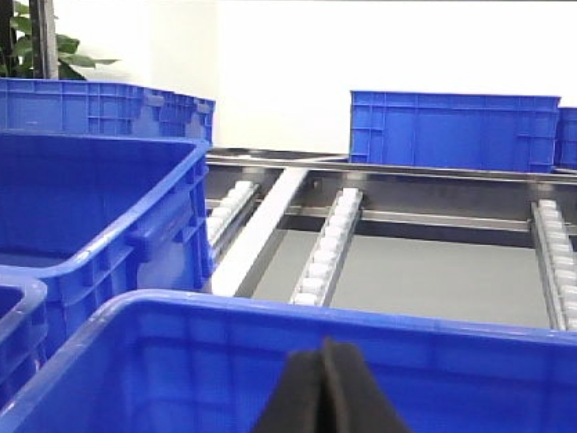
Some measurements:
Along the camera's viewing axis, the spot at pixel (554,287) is 81.6 cm out.
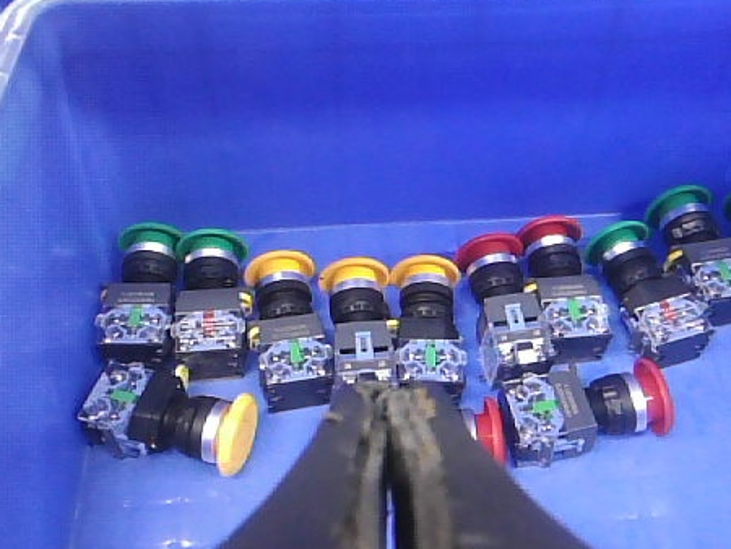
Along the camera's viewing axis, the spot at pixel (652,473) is 38.5 cm out.
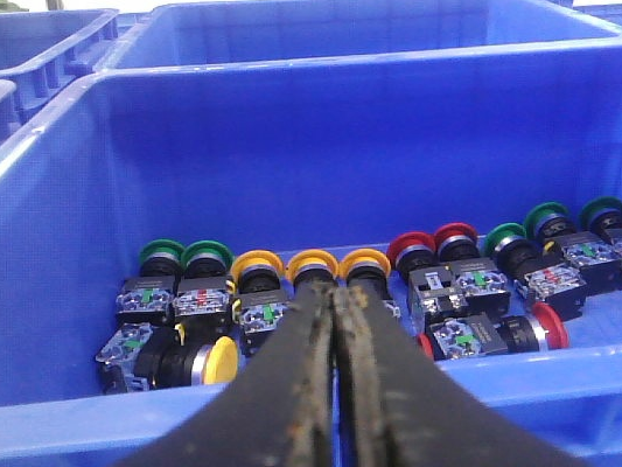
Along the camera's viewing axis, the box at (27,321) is 27.6 cm out.
